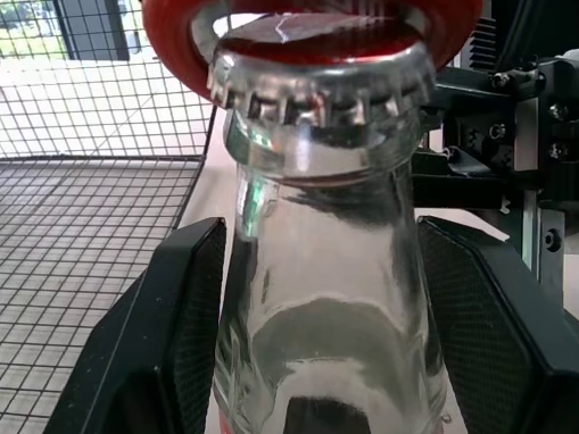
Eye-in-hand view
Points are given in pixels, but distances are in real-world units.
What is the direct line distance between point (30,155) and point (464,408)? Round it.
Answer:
Roughly 42 centimetres
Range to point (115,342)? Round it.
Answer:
Roughly 6 centimetres
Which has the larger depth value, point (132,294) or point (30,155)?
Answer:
Point (30,155)
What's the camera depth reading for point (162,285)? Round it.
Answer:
Roughly 7 centimetres
